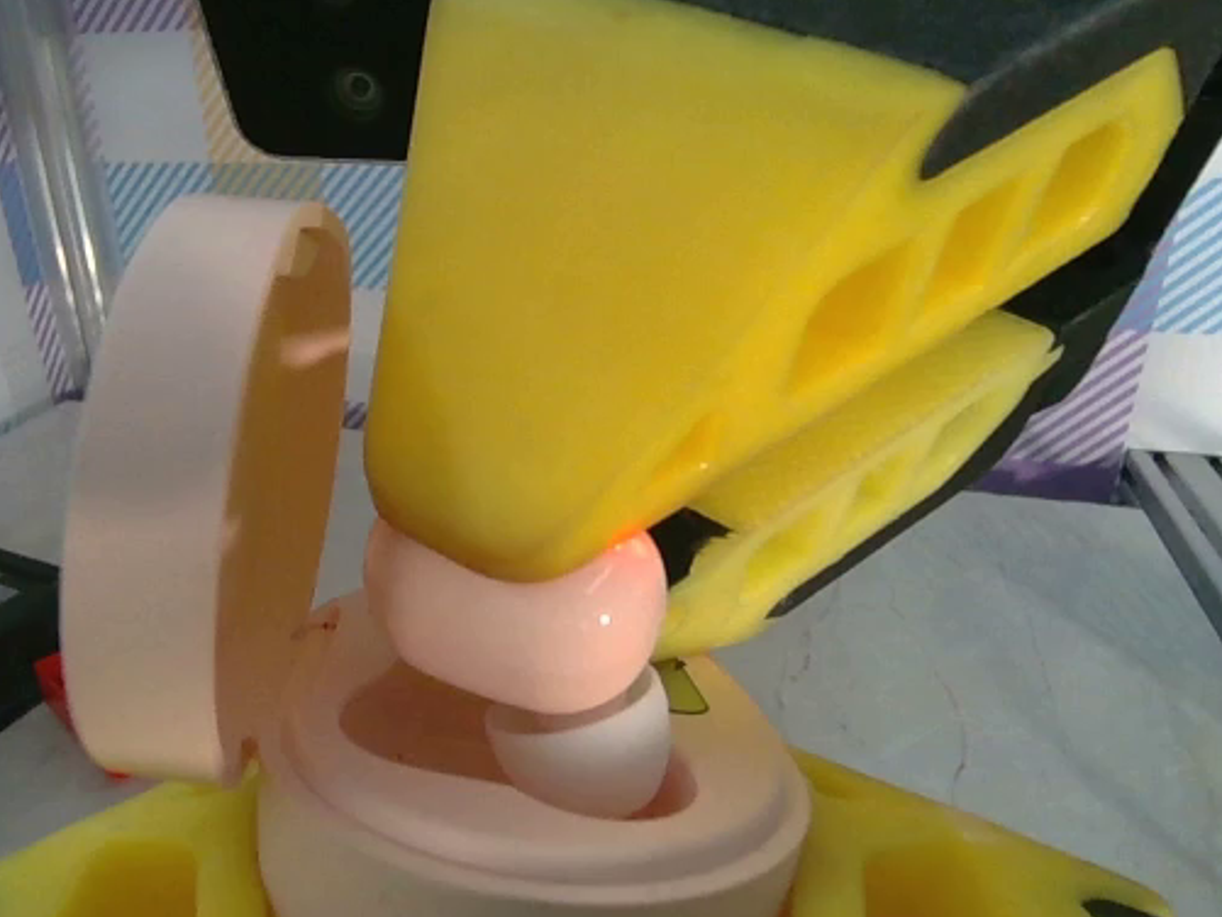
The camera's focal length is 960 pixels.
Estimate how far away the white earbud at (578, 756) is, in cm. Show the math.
True size ≈ 1.1 cm
Endpoints: (506, 776), (670, 732)
Size in the image = √((670 − 506)² + (776 − 732)²) = 170 px
Distance from the camera = focal length × true size ÷ size in the image = 960 × 1.1 ÷ 170 = 6.2 cm
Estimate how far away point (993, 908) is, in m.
0.06
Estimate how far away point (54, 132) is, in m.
0.68
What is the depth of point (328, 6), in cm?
13.4
